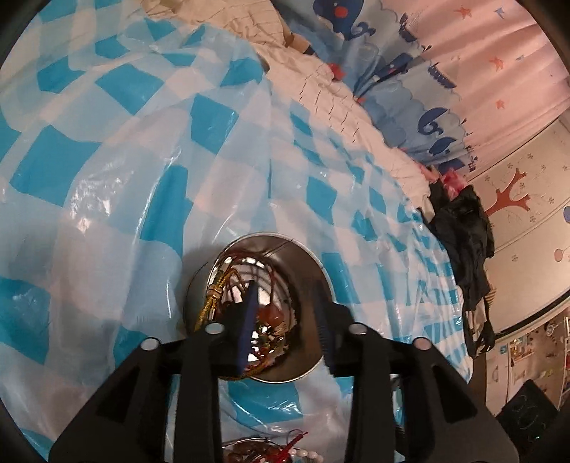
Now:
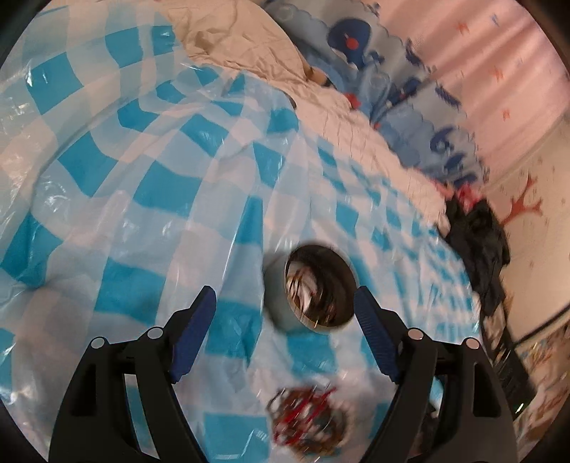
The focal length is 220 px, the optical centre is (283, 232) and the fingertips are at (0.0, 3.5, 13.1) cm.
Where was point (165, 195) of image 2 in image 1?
[48, 172]
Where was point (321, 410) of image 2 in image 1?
[280, 461]
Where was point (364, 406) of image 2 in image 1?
[336, 450]
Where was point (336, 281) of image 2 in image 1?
[301, 284]
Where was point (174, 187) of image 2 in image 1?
[59, 159]
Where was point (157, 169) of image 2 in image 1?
[48, 135]
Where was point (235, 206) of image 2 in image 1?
[143, 180]
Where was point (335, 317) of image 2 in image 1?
[298, 338]
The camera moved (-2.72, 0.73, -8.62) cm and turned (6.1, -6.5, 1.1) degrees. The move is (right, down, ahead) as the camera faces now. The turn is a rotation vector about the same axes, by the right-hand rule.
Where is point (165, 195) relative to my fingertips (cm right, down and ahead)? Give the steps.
Match in image 1: (48, 172)
Lens distortion: too large to triangulate
Estimated depth ≈ 16.8 cm
Right of the camera ≈ -10.2 cm
Down from the camera ≈ -3.1 cm
Offset = (right, down, depth) - fingertips = (-10.2, -3.1, 16.8) - (0.0, 3.5, 13.1) = (-10.2, -6.6, 3.7) cm
Would the fingertips close on that exact spot? no
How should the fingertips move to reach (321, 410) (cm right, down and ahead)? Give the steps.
Match in image 1: (280, 461)
Lens distortion: too large to triangulate
Estimated depth ≈ 16.1 cm
Right of the camera ≈ 3.8 cm
Down from the camera ≈ 17.6 cm
Offset = (right, down, depth) - fingertips = (3.8, 17.6, 16.1) - (0.0, 3.5, 13.1) = (3.8, 14.1, 3.0) cm
Would the fingertips close on that exact spot? no
